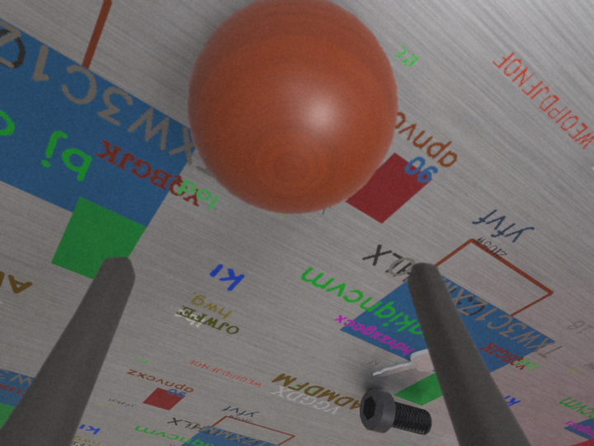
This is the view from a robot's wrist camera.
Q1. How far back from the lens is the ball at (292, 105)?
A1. 96 mm

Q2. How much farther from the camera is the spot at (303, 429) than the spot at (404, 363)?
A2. 81 mm

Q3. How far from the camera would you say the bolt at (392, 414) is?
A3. 299 mm

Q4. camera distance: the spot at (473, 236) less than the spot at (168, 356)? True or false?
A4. True

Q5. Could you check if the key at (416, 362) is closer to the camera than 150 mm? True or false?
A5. False

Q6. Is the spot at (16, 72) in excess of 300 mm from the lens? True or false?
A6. False

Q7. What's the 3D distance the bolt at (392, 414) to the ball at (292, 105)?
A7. 278 mm

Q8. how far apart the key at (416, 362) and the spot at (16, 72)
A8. 288 mm

